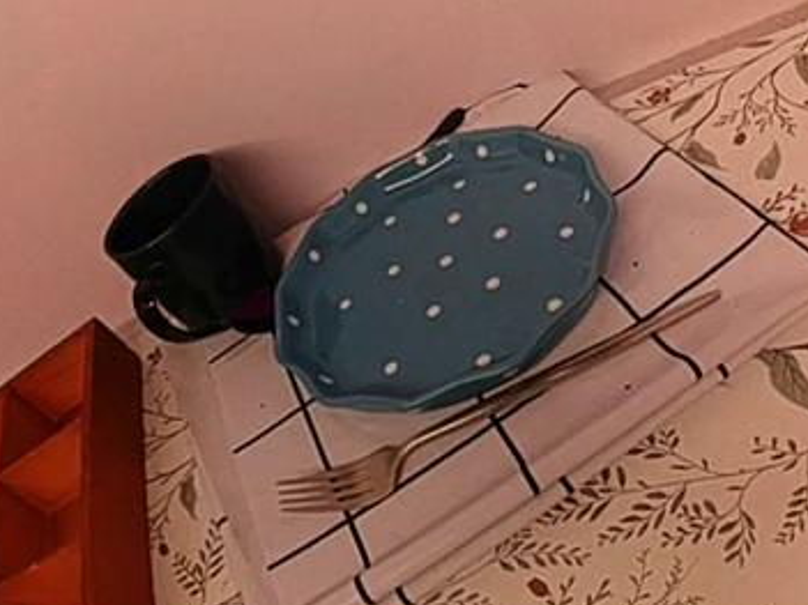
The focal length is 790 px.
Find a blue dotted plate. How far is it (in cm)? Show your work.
Location: (450, 272)
Edge pixels: (284, 363), (604, 185)
Apparent span = sqrt((604 - 284)**2 + (363 - 185)**2) = 366 px
Actual span ~ 19.1 cm
Depth = focal length * actual span / apparent span = 790 * 19.1 / 366 = 41.2 cm
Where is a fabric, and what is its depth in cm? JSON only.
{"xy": [325, 576], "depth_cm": 34.7}
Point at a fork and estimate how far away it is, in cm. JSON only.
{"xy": [362, 484], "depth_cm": 37.0}
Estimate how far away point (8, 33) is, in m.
0.409
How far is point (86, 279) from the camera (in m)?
0.552
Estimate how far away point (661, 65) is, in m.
0.479
